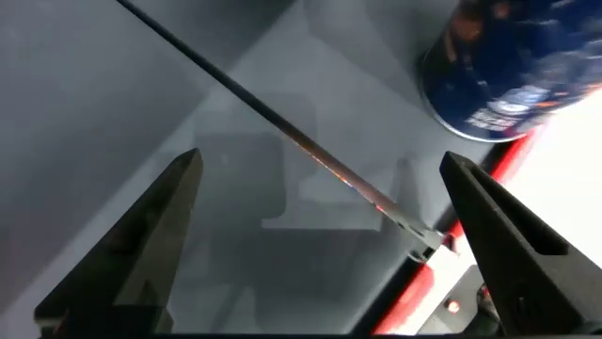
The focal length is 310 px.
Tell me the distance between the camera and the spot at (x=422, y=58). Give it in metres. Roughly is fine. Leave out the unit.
0.17

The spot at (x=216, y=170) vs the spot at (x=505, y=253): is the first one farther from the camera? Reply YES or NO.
YES

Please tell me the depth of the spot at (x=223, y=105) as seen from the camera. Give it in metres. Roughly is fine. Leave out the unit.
0.17

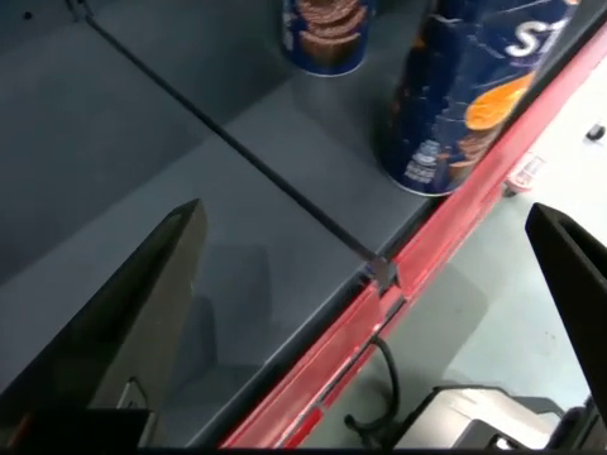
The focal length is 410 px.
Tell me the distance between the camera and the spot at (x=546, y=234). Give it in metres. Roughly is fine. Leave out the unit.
0.11

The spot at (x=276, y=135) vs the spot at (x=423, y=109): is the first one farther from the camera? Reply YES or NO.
YES

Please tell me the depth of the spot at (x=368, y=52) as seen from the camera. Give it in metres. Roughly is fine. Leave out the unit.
0.33

